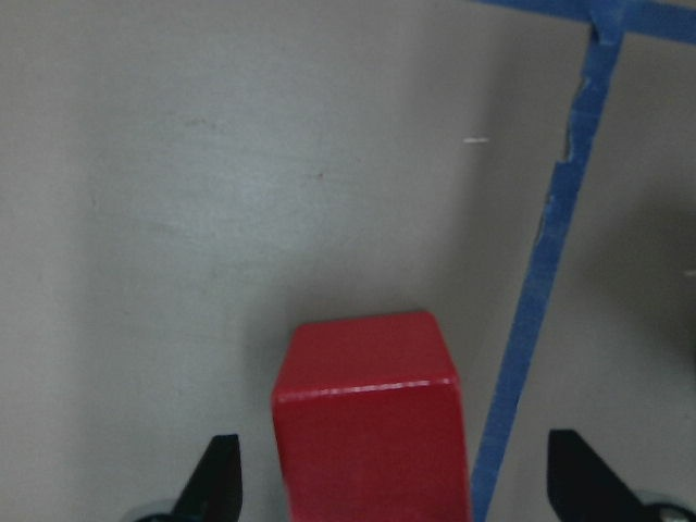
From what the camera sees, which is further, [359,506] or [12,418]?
[12,418]

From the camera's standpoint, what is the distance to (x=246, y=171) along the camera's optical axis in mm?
164

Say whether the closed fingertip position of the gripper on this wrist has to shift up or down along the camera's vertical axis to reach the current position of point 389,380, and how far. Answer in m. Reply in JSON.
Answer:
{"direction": "up", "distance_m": 0.027}

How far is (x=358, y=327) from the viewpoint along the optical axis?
6.57 inches

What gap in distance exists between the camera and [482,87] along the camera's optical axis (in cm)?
15.6

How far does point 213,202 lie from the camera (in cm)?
16.7

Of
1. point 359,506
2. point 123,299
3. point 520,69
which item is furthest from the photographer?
point 123,299

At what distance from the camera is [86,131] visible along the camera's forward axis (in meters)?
0.16

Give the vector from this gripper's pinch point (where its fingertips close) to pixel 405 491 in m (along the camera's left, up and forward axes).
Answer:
(-0.002, -0.002, -0.028)

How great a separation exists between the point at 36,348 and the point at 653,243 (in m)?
0.22

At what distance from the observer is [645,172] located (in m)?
0.16

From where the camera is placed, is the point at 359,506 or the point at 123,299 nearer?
the point at 359,506

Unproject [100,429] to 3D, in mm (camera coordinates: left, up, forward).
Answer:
(94, -62, 189)

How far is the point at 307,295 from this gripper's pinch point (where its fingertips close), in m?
0.06

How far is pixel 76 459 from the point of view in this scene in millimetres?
192

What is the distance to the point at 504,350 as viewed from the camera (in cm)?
17.7

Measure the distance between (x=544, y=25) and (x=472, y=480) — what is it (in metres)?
0.16

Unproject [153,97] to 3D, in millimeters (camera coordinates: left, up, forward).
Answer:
(62, 52, 159)

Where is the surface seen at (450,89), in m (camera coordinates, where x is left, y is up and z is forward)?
(-0.031, 0.054, 0.157)

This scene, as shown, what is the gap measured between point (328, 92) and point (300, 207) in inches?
1.46

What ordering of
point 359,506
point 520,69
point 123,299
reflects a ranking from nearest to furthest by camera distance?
1. point 359,506
2. point 520,69
3. point 123,299

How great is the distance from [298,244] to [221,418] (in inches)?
2.86

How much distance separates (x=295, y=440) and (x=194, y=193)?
86mm

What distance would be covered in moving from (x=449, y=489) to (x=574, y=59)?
13.1 centimetres

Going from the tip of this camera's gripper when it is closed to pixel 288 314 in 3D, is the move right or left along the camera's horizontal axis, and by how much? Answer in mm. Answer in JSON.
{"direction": "left", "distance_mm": 34}

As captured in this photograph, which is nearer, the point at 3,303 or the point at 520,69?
the point at 520,69

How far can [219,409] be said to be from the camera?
0.19m
